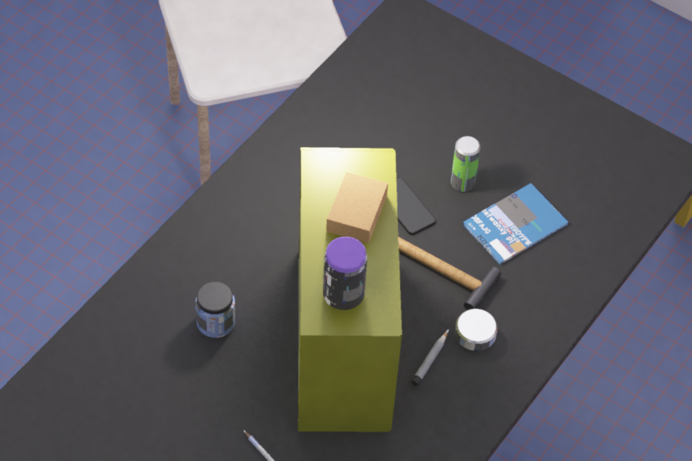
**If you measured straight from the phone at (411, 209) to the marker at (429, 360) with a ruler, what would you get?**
About 1.3 ft.

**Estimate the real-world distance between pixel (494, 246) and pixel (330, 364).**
About 2.0 ft.

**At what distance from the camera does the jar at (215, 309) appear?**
About 11.6 ft.

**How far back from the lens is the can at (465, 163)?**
About 12.4 ft.

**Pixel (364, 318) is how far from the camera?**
About 10.6 ft.

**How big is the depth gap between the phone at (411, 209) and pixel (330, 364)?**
About 1.7 ft.

